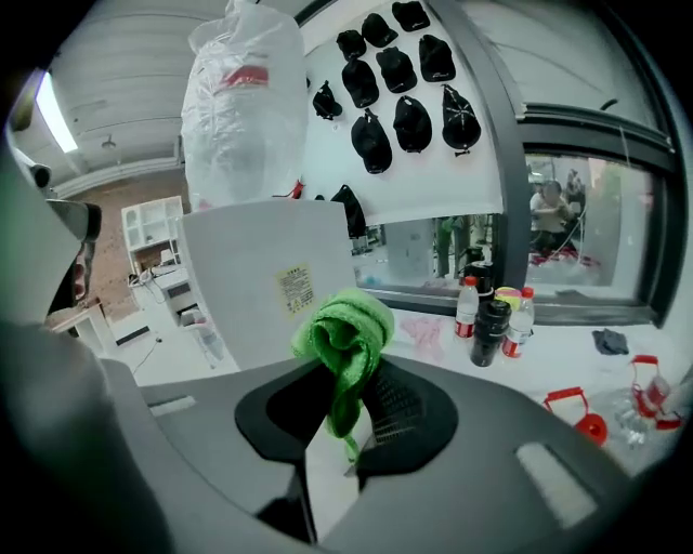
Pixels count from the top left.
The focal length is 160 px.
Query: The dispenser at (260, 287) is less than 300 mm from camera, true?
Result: yes
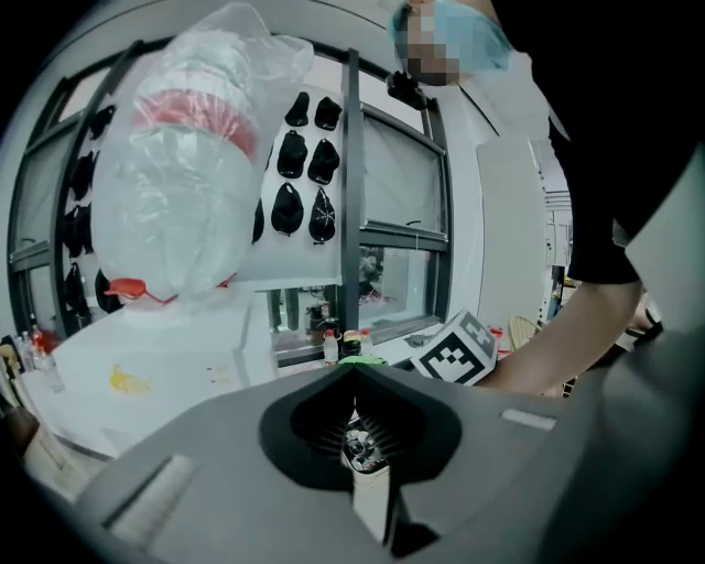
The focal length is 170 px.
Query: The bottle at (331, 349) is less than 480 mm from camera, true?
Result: no
